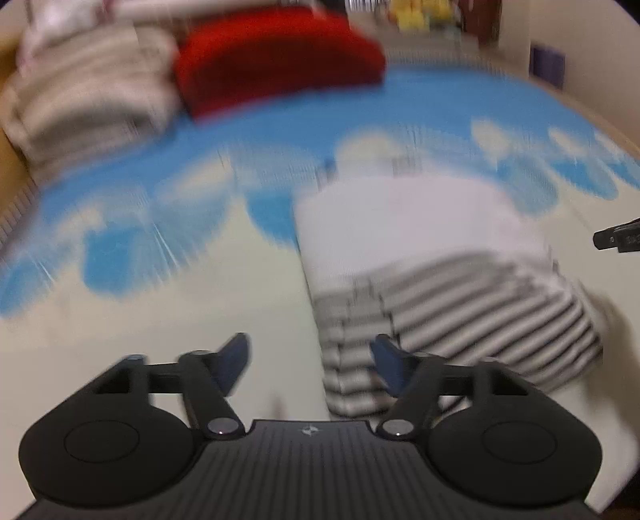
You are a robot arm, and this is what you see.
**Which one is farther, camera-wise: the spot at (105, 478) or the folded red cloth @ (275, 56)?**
the folded red cloth @ (275, 56)

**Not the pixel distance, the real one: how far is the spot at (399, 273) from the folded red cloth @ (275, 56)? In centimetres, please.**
67.2cm

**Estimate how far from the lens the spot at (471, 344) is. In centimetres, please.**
17.7cm

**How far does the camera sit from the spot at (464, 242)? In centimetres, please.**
23.4cm

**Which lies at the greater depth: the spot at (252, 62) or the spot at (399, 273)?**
the spot at (252, 62)

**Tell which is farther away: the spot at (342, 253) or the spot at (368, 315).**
the spot at (342, 253)

